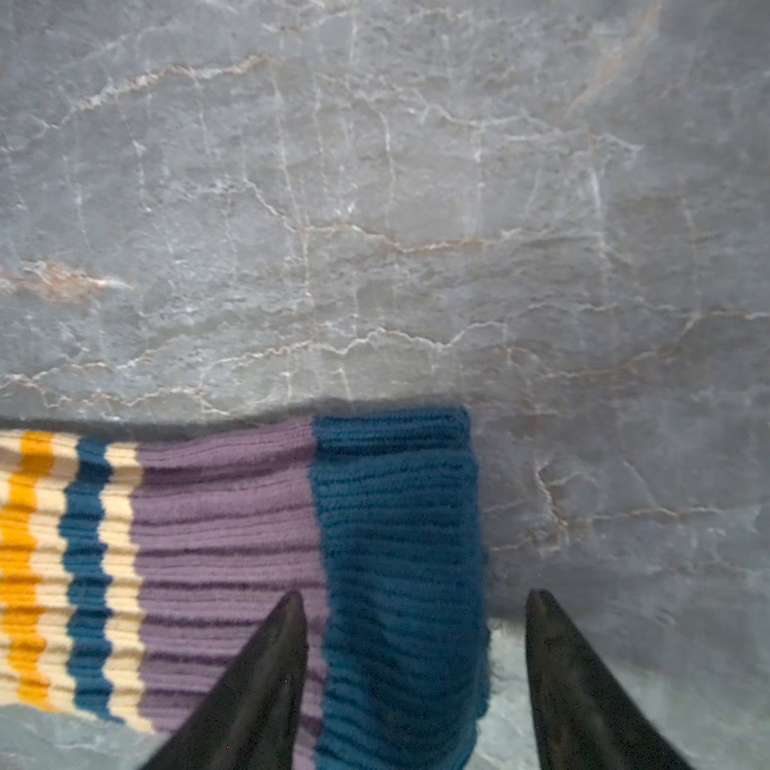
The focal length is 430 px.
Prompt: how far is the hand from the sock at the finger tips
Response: Roughly 11.3 cm

